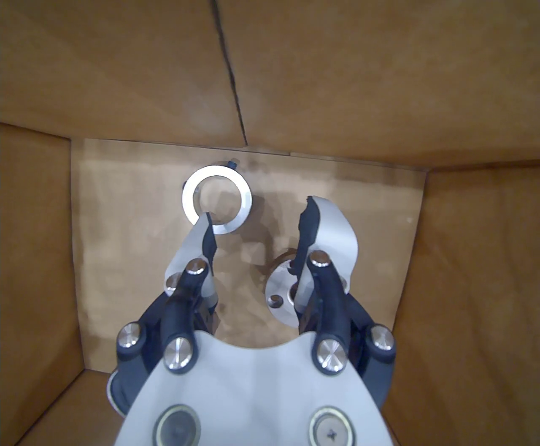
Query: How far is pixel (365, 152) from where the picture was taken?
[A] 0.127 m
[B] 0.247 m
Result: A
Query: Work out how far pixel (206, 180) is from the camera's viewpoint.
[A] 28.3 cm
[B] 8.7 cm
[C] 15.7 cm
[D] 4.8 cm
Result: C
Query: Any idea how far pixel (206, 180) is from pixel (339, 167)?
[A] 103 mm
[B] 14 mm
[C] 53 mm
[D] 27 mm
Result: A
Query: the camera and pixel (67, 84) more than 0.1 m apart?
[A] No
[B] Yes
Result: A
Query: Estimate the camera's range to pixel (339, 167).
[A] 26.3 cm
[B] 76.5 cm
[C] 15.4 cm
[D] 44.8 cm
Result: C
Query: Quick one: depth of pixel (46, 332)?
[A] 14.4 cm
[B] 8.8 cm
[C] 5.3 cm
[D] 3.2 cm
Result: A
